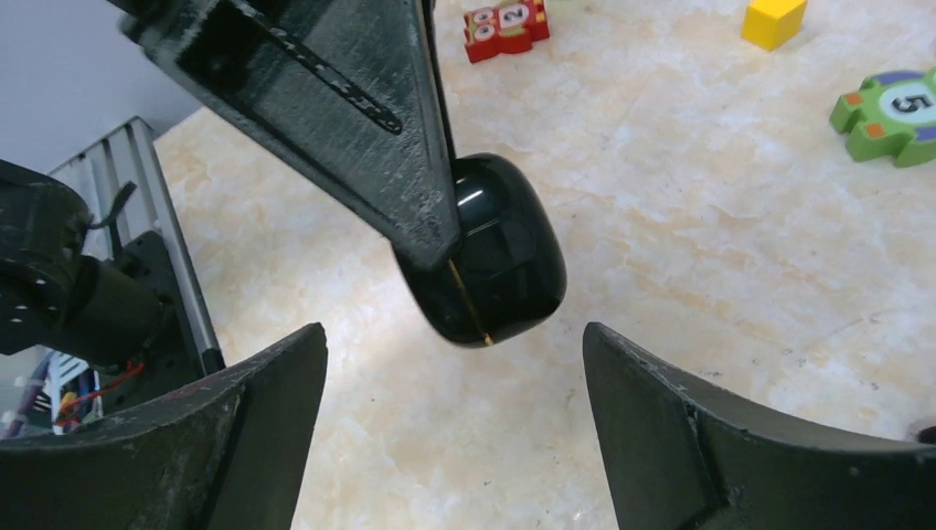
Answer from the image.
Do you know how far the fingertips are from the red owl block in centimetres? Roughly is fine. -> 33 centimetres
